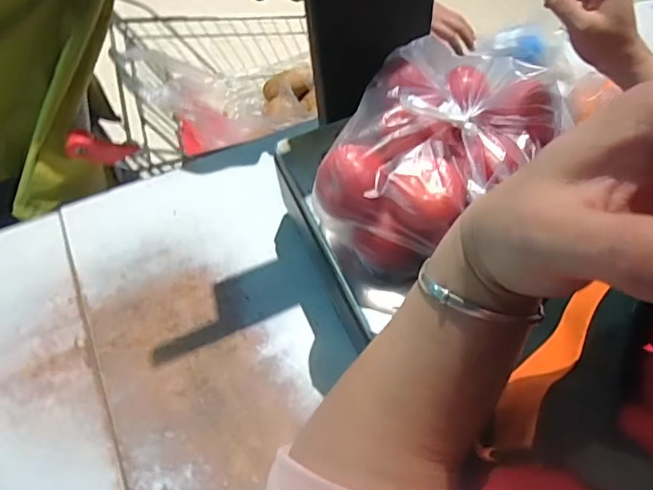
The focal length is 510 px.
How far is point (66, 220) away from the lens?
809 millimetres

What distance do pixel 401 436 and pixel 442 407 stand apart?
0.87 inches

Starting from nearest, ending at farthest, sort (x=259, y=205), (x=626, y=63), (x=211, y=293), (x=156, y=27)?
(x=626, y=63)
(x=211, y=293)
(x=259, y=205)
(x=156, y=27)

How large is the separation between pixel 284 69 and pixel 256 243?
1.965 feet

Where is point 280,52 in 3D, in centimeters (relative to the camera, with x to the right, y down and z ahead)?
(-10.1, -44.9, 117.4)

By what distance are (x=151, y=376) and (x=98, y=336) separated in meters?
0.095

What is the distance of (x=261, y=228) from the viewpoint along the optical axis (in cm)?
78.7

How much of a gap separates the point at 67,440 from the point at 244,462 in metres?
0.200

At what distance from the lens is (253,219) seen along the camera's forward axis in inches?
31.39

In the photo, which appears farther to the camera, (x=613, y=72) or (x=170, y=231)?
(x=170, y=231)

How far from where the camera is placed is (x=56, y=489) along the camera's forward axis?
63.4 cm

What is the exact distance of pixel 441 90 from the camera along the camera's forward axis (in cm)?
50.1

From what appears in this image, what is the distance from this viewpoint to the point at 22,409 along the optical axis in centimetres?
68.0

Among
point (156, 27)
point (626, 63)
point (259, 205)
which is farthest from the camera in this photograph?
point (156, 27)

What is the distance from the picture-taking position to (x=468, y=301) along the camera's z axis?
20.3cm

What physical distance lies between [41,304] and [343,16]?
53.7cm

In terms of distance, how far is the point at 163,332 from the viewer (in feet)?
2.339

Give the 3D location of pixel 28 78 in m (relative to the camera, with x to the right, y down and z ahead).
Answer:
(-0.420, -0.245, 0.802)

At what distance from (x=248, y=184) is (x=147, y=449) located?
383 millimetres

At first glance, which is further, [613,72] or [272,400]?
[272,400]

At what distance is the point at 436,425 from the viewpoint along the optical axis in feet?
0.738

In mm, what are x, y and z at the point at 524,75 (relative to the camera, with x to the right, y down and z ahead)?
(218, -187, 515)

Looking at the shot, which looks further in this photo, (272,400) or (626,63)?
(272,400)
